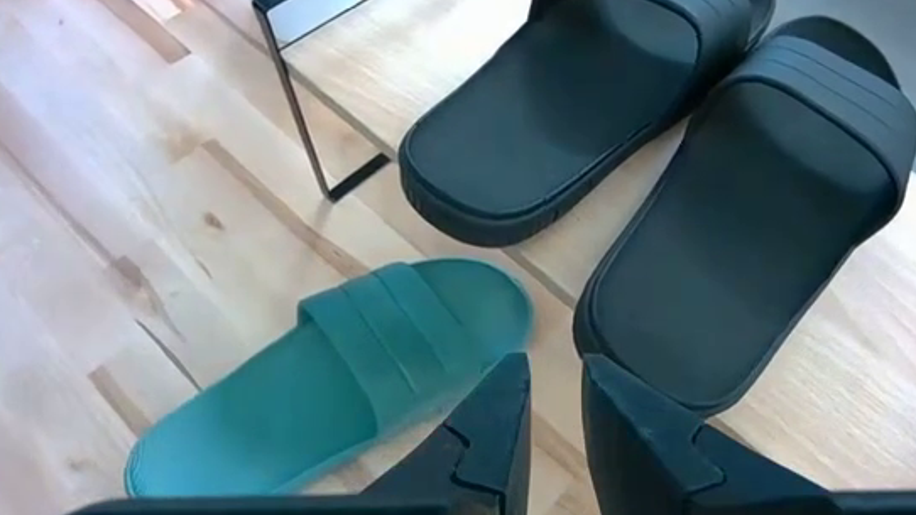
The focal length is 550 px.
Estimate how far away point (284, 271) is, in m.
0.410
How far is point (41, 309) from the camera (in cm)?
38.2
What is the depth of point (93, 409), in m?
0.355
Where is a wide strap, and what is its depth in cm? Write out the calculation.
Pixel: (791, 65)
Opposite edges: (754, 54), (915, 153)
Span in pixels = sqrt((915 - 754)^2 + (153 - 54)^2) = 189 px
Actual span: about 8.4 cm
Depth = focal length * actual span / span in pixels = 550 * 8.4 / 189 = 24.4 cm
